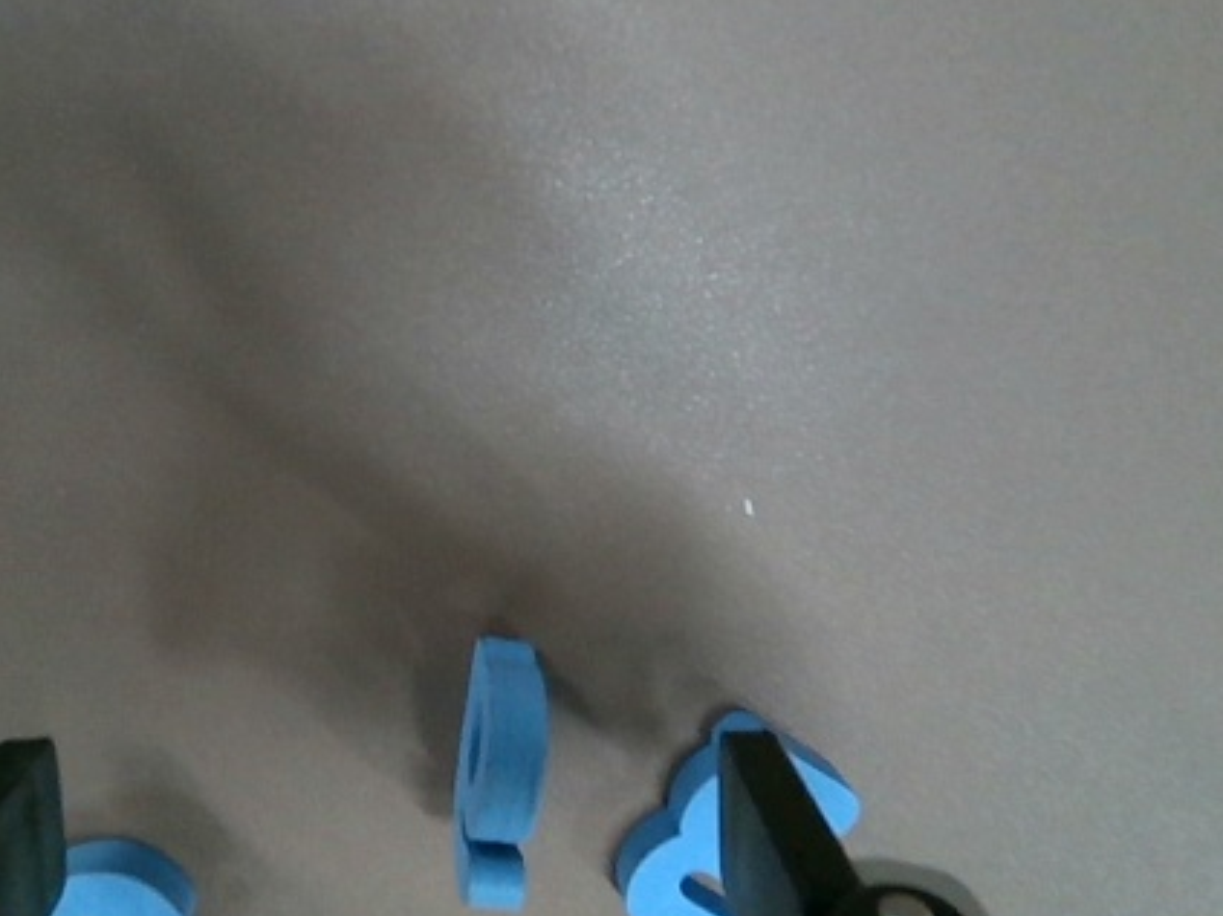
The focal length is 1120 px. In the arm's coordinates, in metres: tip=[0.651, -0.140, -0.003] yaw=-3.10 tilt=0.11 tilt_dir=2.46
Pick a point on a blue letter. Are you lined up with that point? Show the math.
Blue letter: pixel (495, 772)
Going straight down, the gripper lands at: (392, 745)
Offset right in the image ~ 0.013 m
Offset up in the image ~ 0.007 m, after correcting for the viewing angle (in raw pixels, the point is below the landing spot)
Image right, in the arm's axes = (cos(yaw), sin(yaw)) = (cos(-3.10), sin(-3.10)) = (-0.999, -0.042)
Image up, in the arm's axes = (-sin(yaw), cos(yaw)) = (0.042, -0.999)
Move = offset right * image right + offset up * image up = 0.013 * (-0.999, -0.042) + 0.007 * (0.042, -0.999) = (-0.013, -0.008) m
Goal = tip + move = (0.651, -0.140) + (-0.013, -0.008) = (0.638, -0.148) m
Length of the move = sqrt((-0.013)**2 + (-0.008)**2) = 0.015 m
Lined up (within 0.02 m)? 0.015 < 0.02, so yes
